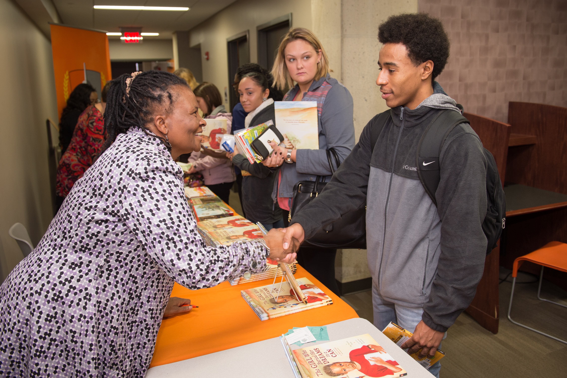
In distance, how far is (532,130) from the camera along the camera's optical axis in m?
3.50

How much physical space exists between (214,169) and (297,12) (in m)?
2.86

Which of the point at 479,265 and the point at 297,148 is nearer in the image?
the point at 479,265

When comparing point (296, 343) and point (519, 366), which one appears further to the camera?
point (519, 366)

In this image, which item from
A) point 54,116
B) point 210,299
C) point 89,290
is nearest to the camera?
point 89,290

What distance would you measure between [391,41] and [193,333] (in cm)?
125

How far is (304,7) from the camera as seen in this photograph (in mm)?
5008

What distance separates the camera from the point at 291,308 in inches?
57.9

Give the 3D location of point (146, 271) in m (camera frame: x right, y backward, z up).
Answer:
(-0.40, -1.11, -0.24)

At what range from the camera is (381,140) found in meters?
1.48

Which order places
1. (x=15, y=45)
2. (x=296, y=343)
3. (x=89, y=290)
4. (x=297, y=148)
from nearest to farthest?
(x=89, y=290)
(x=296, y=343)
(x=297, y=148)
(x=15, y=45)

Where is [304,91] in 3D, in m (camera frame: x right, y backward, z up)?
(0.13, -2.35, 0.60)

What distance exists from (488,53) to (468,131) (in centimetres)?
275

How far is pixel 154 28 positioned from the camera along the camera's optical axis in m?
10.8

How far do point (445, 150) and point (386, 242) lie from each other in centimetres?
41

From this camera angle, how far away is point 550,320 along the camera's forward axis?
293cm

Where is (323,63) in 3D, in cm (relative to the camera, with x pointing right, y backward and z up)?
(24, -229, 75)

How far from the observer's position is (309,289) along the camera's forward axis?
5.34 feet

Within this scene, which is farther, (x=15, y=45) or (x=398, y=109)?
(x=15, y=45)

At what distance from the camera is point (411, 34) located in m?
1.30

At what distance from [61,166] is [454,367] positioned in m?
3.86

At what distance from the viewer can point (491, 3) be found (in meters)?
3.35

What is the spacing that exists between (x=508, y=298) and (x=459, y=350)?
3.50 feet
